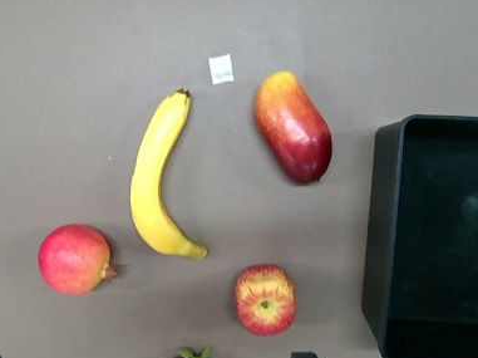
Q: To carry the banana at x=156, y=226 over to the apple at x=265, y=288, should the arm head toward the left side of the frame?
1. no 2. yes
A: 1
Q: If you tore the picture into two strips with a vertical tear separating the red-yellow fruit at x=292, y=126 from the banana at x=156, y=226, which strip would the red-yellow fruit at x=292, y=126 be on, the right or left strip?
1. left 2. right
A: 2
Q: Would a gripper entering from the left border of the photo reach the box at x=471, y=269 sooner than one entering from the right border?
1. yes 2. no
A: 2
